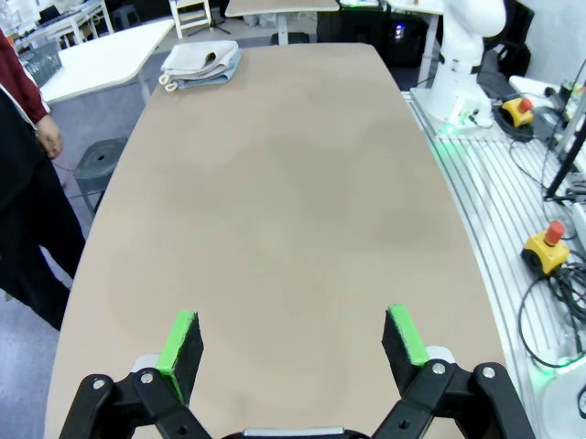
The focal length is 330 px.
- How much farther than the spot at column 450, row 287 is the spot at column 490, row 19 from the camera? No need to be exact. Spell it out.
- thirteen centimetres
- which of the spot at column 233, row 96 and the spot at column 150, row 276 does the camera see from farther away
- the spot at column 233, row 96
- depth of the spot at column 517, row 41
No need to be exact. Spell it out.
- two hundred five centimetres
- Give the depth of the spot at column 379, row 254 relative to the camera. No need to be exact. Spell it out.
- forty-four centimetres
- What's the distance between the spot at column 233, row 96 and the spot at column 450, row 287? No need to be exact. Spell it out.
- fifty-nine centimetres
